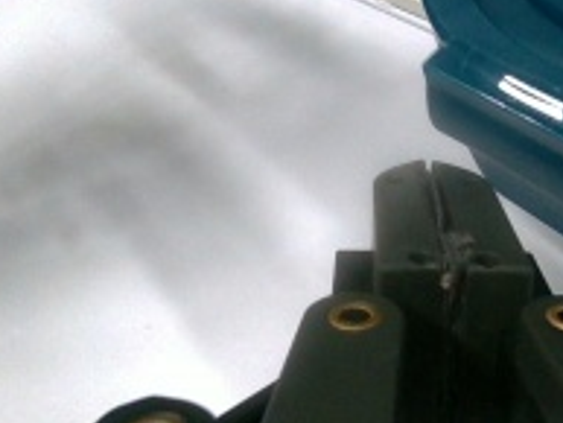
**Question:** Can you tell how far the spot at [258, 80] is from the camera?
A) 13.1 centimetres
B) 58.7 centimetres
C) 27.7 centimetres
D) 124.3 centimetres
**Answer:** C

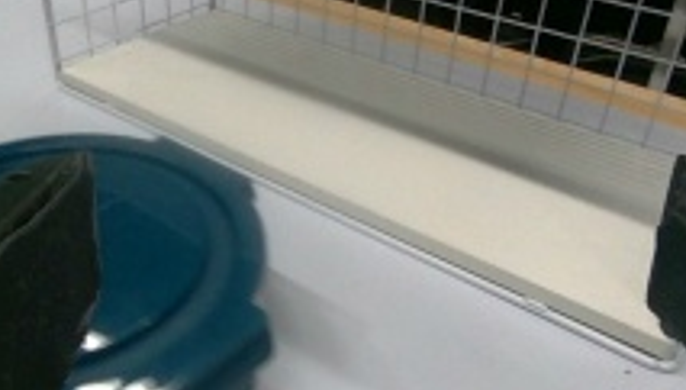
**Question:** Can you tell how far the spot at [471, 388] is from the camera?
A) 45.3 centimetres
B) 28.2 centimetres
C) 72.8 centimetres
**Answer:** B

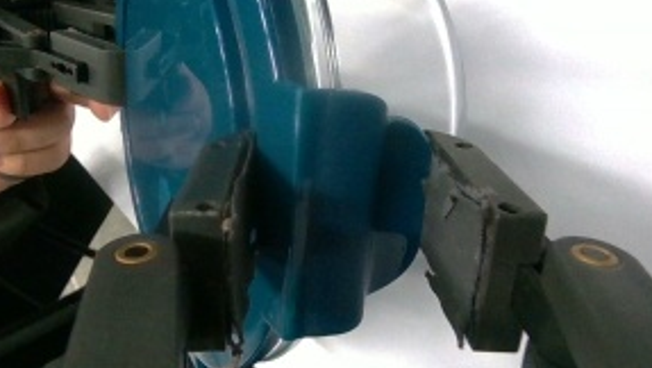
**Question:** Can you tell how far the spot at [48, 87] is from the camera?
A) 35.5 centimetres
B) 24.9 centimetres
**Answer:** B

